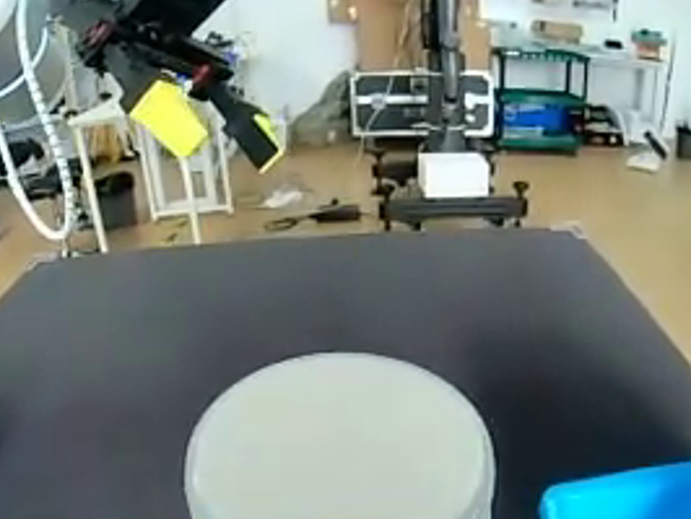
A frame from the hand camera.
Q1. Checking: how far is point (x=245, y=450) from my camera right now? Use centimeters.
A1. Somewhere near 7.5 cm.

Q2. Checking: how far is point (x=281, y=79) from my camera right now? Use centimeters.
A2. Somewhere near 415.2 cm.

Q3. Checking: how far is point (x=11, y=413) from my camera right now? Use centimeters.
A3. Somewhere near 36.9 cm.

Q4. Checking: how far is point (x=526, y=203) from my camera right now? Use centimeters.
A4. Somewhere near 243.1 cm.

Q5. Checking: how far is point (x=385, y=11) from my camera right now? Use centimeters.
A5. Somewhere near 370.4 cm.

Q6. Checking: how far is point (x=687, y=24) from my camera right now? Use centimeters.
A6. Somewhere near 381.6 cm.

